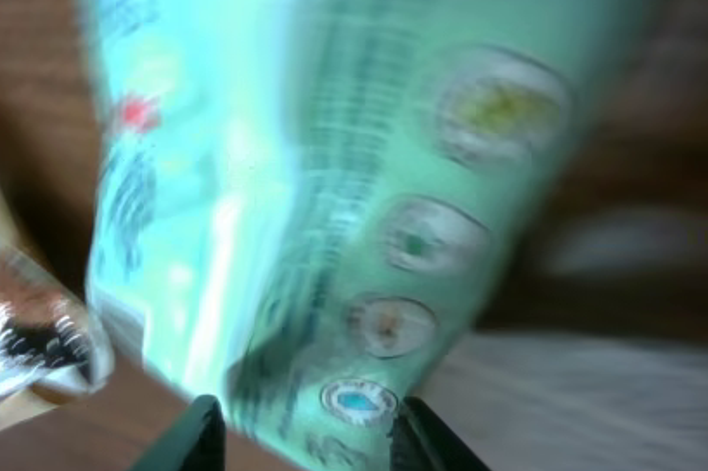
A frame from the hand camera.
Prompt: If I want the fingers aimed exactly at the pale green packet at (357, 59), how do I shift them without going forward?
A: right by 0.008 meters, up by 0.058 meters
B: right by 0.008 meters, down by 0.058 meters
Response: A

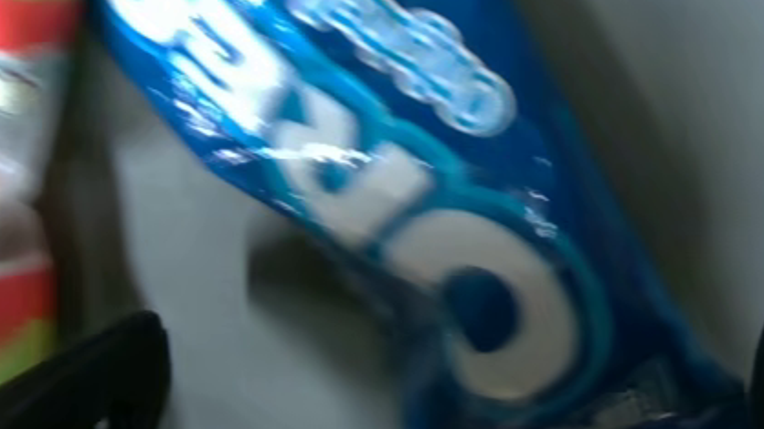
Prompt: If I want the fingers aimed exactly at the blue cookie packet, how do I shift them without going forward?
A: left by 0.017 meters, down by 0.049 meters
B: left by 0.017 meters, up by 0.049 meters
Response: B

